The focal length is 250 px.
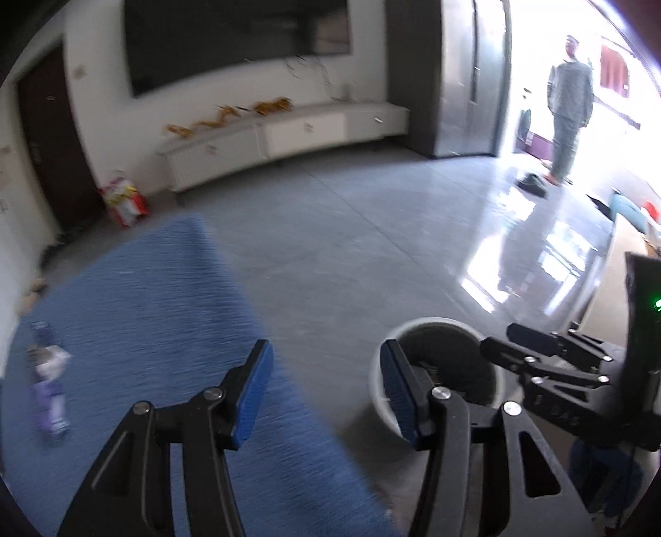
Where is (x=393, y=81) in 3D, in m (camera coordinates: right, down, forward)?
(0.557, -1.660, 1.610)

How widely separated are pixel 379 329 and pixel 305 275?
0.334m

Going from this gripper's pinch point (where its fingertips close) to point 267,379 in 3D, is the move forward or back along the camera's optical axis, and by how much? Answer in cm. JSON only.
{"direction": "back", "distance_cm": 2.7}

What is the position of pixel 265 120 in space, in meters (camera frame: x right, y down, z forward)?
(-0.377, -0.974, 1.314)

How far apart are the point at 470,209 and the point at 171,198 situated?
76.50 inches

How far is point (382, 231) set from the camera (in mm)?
1084

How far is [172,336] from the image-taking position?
21.4cm

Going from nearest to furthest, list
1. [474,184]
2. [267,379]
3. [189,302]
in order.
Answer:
[267,379] → [189,302] → [474,184]

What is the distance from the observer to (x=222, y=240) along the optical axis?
110.3 centimetres

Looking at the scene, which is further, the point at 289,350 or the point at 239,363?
the point at 289,350

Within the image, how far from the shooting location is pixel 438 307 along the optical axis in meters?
0.782

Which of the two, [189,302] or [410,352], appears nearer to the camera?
[189,302]

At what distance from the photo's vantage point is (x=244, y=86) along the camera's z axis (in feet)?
4.221

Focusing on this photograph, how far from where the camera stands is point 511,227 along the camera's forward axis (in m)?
1.102

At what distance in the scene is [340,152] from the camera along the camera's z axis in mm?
1821

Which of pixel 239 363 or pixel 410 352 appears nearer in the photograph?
pixel 239 363

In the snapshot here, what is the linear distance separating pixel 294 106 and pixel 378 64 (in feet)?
2.789

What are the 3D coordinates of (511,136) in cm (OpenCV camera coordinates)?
(196.7, -151.1, 185.3)

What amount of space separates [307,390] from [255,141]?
1416mm

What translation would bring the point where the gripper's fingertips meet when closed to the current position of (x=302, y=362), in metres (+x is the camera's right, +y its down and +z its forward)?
(-0.068, 0.200, 0.551)

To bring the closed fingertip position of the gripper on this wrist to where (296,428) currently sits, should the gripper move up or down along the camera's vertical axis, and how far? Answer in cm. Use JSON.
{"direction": "down", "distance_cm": 7.3}

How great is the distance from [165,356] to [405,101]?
223.0 centimetres

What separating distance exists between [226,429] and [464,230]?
1258 mm

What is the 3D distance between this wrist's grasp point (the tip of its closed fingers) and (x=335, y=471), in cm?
9.8

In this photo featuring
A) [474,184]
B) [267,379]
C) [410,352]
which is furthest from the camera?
[474,184]

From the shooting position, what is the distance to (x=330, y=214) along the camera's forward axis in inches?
46.86

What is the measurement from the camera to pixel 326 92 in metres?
1.576
